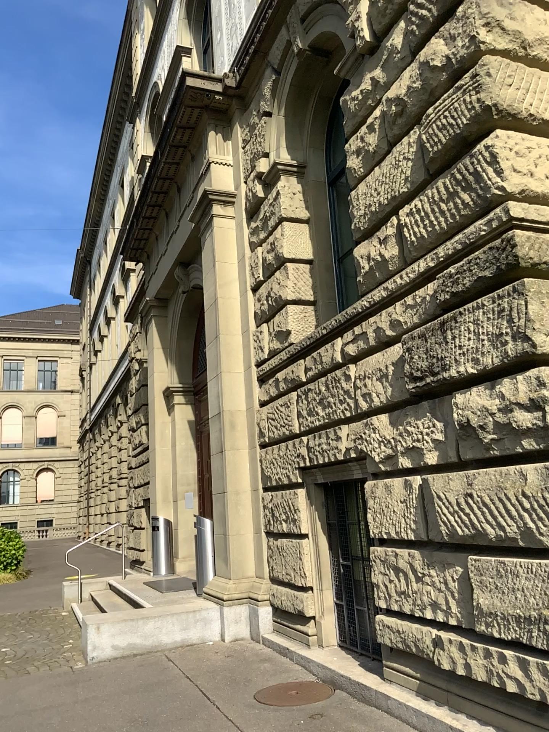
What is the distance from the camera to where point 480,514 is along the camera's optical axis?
363 cm

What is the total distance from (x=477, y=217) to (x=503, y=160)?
14.6 inches

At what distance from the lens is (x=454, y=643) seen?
3.85 meters

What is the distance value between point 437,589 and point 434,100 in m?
3.33

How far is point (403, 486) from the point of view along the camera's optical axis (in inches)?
176

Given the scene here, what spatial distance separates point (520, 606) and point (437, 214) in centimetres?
255

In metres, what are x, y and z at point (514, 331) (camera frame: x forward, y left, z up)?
(3.48, -1.38, 0.15)

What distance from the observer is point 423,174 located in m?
4.47

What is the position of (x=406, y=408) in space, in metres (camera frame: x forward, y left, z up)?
(4.51, -0.98, -0.37)

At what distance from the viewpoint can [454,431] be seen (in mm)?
3959

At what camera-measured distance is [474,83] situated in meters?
3.98

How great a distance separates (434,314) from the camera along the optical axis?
13.7 feet

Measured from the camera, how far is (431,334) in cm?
416

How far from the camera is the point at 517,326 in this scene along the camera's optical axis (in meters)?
3.46

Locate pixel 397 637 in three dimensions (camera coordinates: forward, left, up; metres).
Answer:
(4.44, -0.90, -2.03)
